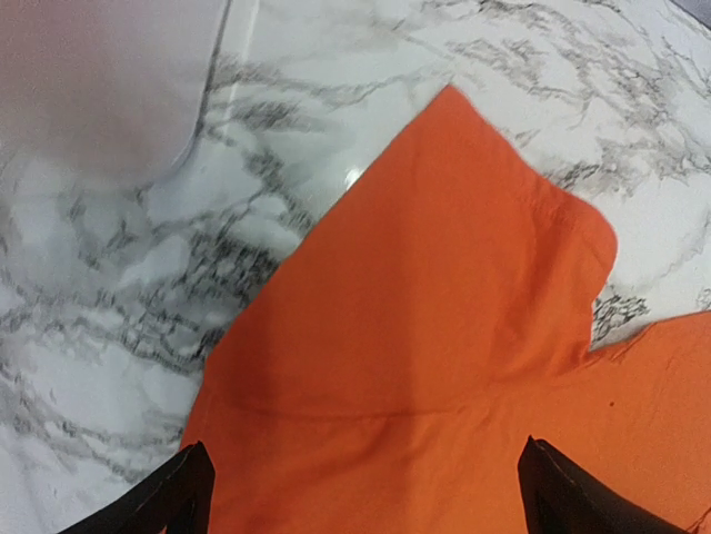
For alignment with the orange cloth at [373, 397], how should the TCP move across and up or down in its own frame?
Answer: Move 0.2 inches right and 1.6 inches down.
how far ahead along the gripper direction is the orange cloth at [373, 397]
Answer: Something like 2.8 inches.
